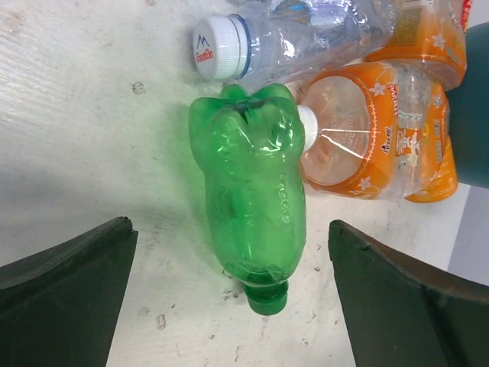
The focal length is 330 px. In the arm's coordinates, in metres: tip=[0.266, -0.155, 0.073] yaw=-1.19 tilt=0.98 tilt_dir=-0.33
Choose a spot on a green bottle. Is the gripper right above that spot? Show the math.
Green bottle: at (246, 129)
Where the gripper would land: (157, 199)
Offset right in the image ≈ 0.018 m
Offset up in the image ≈ 0.041 m
Image right, in the arm's axes = (cos(yaw), sin(yaw)) = (cos(-1.19), sin(-1.19)) = (0.372, -0.928)
Image up, in the arm's axes = (-sin(yaw), cos(yaw)) = (0.928, 0.372)
Move = offset right × image right + offset up × image up = 0.018 × (0.372, -0.928) + 0.041 × (0.928, 0.372) = (0.045, -0.001) m
Goal = tip + move = (0.266, -0.155) + (0.045, -0.001) = (0.311, -0.156) m
Length of the move = √(0.045² + (-0.001)²) = 0.045 m
Lined up (within 0.02 m)? 0.045 ≥ 0.02, so no
